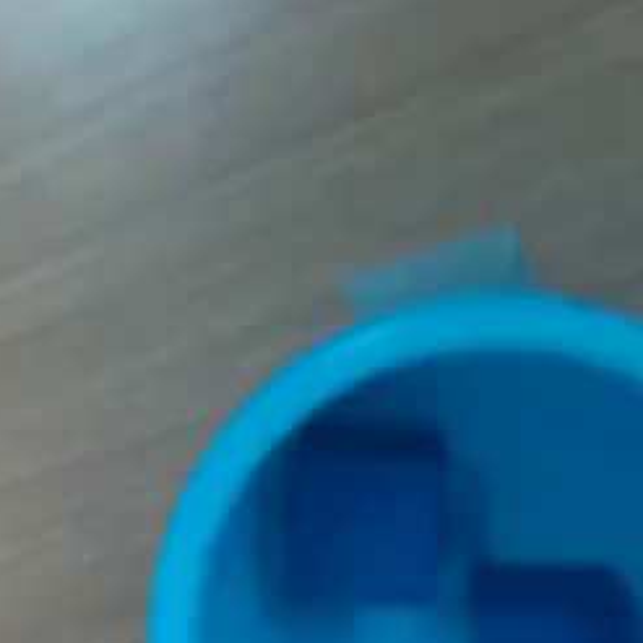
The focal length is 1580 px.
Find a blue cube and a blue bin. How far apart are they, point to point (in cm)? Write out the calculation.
Blue cube: pixel (360, 485), depth ≈ 27.3 cm
Blue bin: pixel (605, 446), depth ≈ 28.5 cm
Difference across the image ≈ 4.5 cm
Depth difference = 28.5 − 27.3 = 1.2 cm
Distance = √(difference across the image² + depth difference²) = √(4.5² + 1.2²) = 4.7 cm
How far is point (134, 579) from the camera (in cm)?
30.6
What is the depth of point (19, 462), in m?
0.31
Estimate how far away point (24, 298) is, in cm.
30.2
